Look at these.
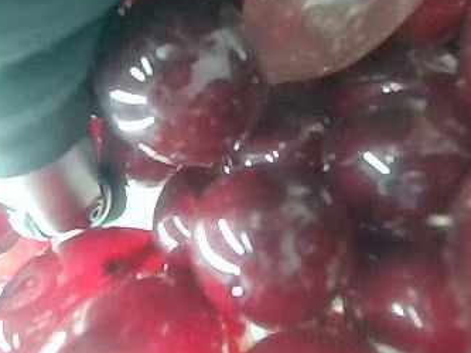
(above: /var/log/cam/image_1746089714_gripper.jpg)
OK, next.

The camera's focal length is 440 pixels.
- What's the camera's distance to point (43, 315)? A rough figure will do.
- 3 in
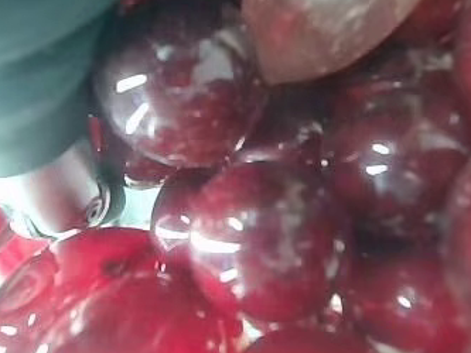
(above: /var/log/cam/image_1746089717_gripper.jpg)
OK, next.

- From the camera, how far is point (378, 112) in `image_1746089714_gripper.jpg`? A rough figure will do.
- 3 in
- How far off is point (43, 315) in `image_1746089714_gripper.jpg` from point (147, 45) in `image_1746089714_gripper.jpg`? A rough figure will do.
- 2 in
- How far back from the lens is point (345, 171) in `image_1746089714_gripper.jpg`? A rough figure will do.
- 3 in
